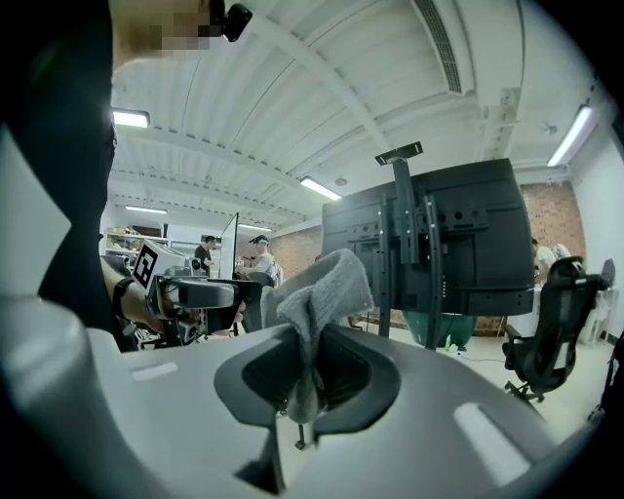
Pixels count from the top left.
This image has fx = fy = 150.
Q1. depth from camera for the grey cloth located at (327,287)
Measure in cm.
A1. The grey cloth located at (327,287) sits about 9.8 cm away.

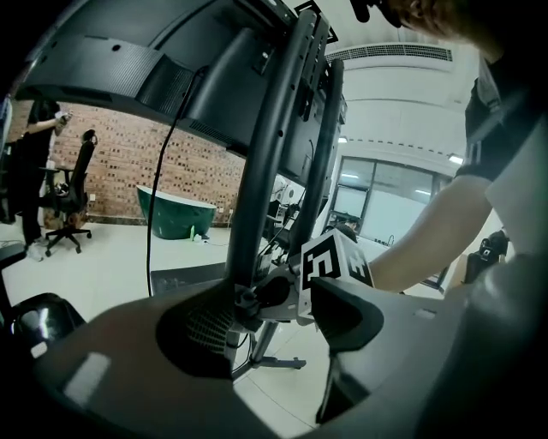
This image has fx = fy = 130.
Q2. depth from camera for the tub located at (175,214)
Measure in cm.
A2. The tub located at (175,214) sits about 158.0 cm away.

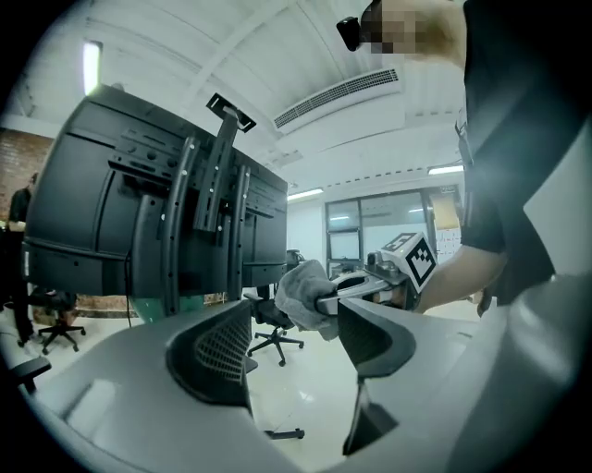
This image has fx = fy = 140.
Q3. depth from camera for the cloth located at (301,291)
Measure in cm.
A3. The cloth located at (301,291) sits about 17.9 cm away.

